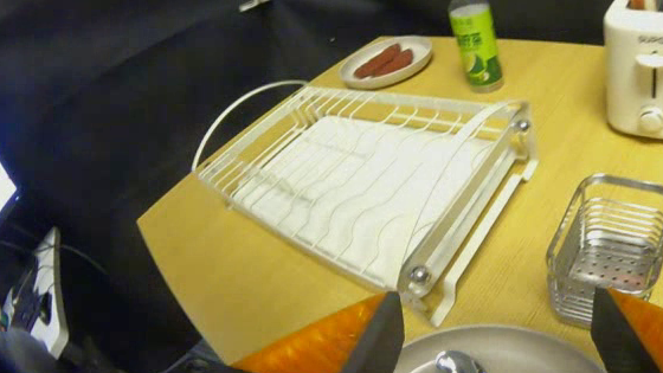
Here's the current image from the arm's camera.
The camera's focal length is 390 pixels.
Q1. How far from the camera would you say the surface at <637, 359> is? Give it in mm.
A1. Roughly 72 millimetres from the viewpoint.

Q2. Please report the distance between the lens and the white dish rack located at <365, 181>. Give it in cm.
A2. I'd estimate 50 centimetres.

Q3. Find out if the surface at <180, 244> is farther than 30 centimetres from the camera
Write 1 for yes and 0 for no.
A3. 1

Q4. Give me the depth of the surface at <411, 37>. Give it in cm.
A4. The camera is 77 centimetres from the surface at <411, 37>.

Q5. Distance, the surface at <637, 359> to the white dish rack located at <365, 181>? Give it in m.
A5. About 0.43 metres, straight-line.

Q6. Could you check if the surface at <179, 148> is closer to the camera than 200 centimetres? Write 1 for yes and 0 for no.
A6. 1

